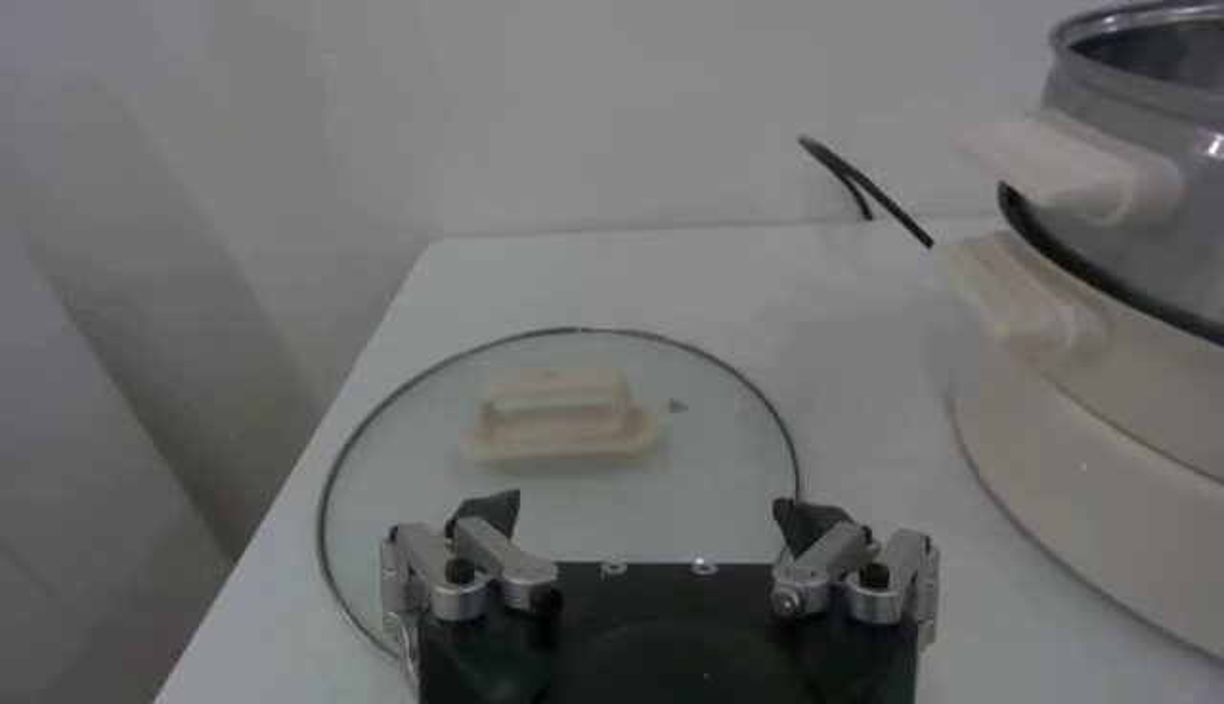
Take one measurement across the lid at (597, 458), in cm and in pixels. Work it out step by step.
Physical size ~ 28.6 cm
Opposite edges: (317, 524), (777, 416)
Apparent size = sqrt((777 - 317)**2 + (524 - 416)**2) = 473 px
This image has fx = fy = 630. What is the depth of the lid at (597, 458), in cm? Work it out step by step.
Depth = focal length * physical size / apparent size = 630 * 28.6 / 473 = 38.1 cm
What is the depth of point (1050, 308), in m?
0.262
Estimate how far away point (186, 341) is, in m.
0.721
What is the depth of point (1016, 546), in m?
0.326
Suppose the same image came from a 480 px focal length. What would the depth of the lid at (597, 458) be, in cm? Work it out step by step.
Depth = focal length * physical size / apparent size = 480 * 28.6 / 473 = 29.0 cm
